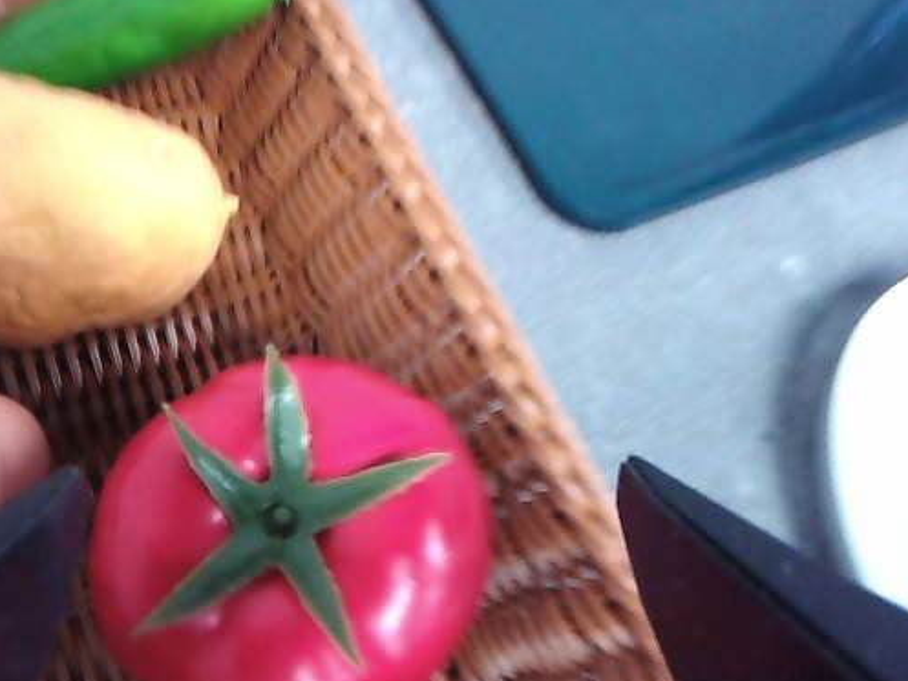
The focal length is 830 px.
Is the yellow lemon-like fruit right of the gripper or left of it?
left

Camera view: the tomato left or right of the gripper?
left

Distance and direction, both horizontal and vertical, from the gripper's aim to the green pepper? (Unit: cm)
left: 6.5; up: 6.1

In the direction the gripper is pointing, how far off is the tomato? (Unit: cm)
1.9

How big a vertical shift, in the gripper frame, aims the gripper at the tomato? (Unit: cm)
down: 2.5

